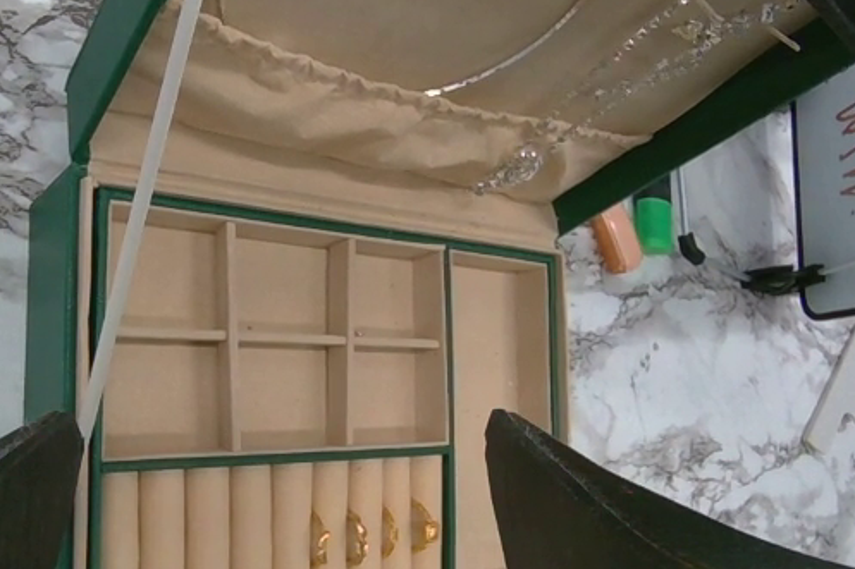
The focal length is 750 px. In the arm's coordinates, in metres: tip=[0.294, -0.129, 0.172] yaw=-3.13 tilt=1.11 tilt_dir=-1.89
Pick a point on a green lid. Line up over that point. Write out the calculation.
Green lid: pixel (645, 222)
Spot straight below the gripper: (110, 431)
Offset right in the image: about 0.354 m
Offset up in the image: about 0.135 m
Image right, in the arm's axes = (cos(yaw), sin(yaw)) = (cos(-3.13), sin(-3.13)) = (-1.000, -0.012)
Image up, in the arm's axes = (-sin(yaw), cos(yaw)) = (0.012, -1.000)
Move = offset right * image right + offset up * image up = 0.354 * (-1.000, -0.012) + 0.135 * (0.012, -1.000) = (-0.352, -0.139) m
Goal = tip + move = (0.294, -0.129) + (-0.352, -0.139) = (-0.058, -0.268) m
Distance to move = sqrt((-0.352)^2 + (-0.139)^2) = 0.378 m
Lined up before moving (within 0.02 m)? 0.378 >= 0.02, so no
